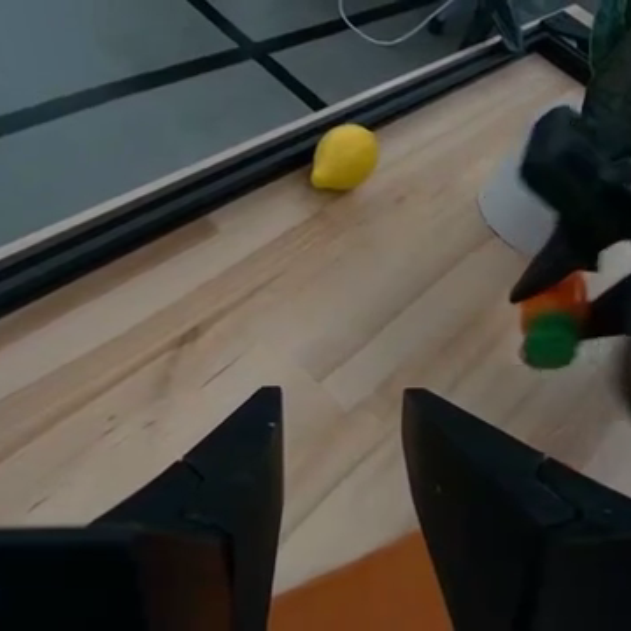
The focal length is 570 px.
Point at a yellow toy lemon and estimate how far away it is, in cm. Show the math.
Location: (346, 158)
Edge pixels: (344, 125), (344, 190)
Size in pixels = 190 - 125 = 65 px
Actual size ≈ 4.5 cm
Depth = focal length · actual size / size in pixels = 570 · 4.5 / 65 = 39.5 cm
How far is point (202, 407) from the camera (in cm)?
29.8
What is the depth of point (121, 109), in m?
1.662
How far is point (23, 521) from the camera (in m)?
0.247
